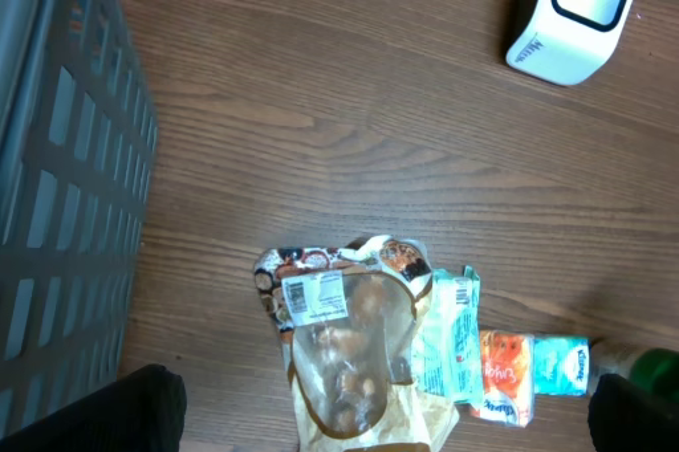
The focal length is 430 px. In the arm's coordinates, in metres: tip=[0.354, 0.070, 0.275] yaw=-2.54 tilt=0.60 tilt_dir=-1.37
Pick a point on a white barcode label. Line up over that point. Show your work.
White barcode label: pixel (312, 292)
Spot straight below the gripper: (297, 310)
Error right in the picture ≈ 0.010 m
Error up in the picture ≈ 0.015 m
Picture right, in the arm's axes = (cos(yaw), sin(yaw)) = (cos(-2.54), sin(-2.54)) = (-0.824, -0.566)
Picture up, in the arm's axes = (-sin(yaw), cos(yaw)) = (0.566, -0.824)
Move = error right × picture right + error up × picture up = 0.010 × (-0.824, -0.566) + 0.015 × (0.566, -0.824) = (0.000, -0.018) m
Goal = tip + move = (0.354, 0.070) + (0.000, -0.018) = (0.354, 0.052) m
Length of the move = √(0.000² + (-0.018)²) = 0.018 m
Lined up before the move (within 0.02 m)? 0.018 < 0.02, so yes
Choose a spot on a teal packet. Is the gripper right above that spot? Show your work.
Teal packet: pixel (560, 353)
Spot straight below the gripper: (297, 310)
Error right in the picture ≈ 0.241 m
Error up in the picture ≈ -0.043 m
Picture right, in the arm's axes = (cos(yaw), sin(yaw)) = (cos(-2.54), sin(-2.54)) = (-0.824, -0.566)
Picture up, in the arm's axes = (-sin(yaw), cos(yaw)) = (0.566, -0.824)
Move = error right × picture right + error up × picture up = 0.241 × (-0.824, -0.566) + (-0.043) × (0.566, -0.824) = (-0.223, -0.101) m
Goal = tip + move = (0.354, 0.070) + (-0.223, -0.101) = (0.131, -0.031) m
Length of the move = √((-0.223)² + (-0.101)²) = 0.245 m
Lined up (within 0.02 m)? 0.245 ≥ 0.02, so no
